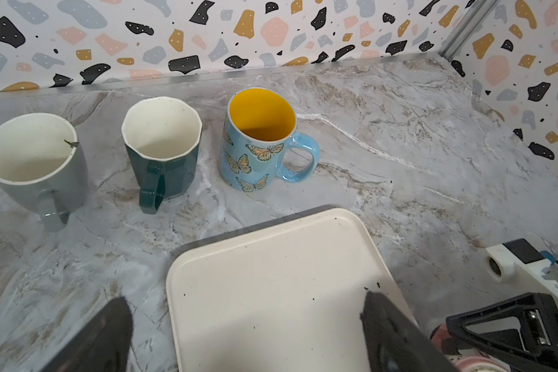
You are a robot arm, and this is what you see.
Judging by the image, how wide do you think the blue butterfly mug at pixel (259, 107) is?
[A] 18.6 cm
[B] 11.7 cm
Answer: B
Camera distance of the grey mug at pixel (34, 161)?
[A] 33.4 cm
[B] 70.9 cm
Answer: A
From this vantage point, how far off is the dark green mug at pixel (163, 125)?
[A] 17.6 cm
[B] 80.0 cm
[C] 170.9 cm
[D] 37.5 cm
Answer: D
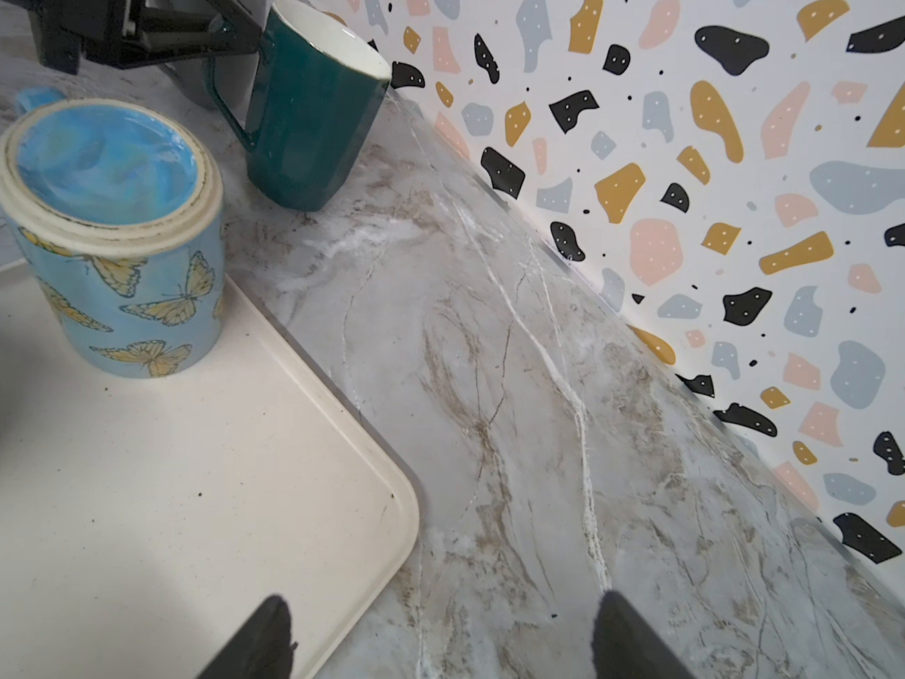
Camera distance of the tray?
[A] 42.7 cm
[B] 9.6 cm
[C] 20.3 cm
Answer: C
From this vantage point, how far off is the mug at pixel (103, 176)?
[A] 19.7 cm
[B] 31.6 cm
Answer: A
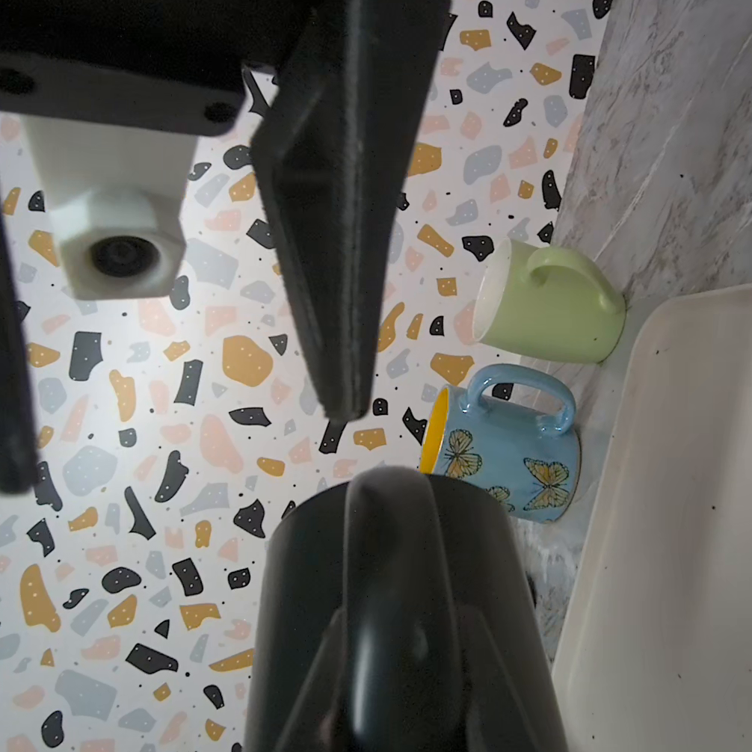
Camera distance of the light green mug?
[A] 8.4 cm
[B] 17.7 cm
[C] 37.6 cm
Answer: C
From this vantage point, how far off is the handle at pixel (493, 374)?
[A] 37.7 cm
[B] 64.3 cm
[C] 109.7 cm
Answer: A
